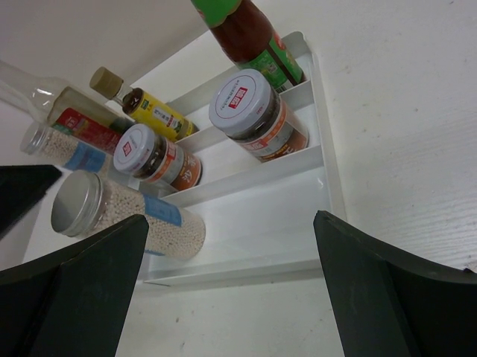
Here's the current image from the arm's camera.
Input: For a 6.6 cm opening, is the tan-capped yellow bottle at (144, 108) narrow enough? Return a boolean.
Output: True
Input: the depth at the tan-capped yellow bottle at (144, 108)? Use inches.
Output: 14.1 in.
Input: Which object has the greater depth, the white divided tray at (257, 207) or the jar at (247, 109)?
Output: The white divided tray.
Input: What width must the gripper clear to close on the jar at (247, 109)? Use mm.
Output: 56 mm.
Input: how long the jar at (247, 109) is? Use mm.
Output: 89 mm.
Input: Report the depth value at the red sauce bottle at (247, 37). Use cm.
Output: 26.9 cm.
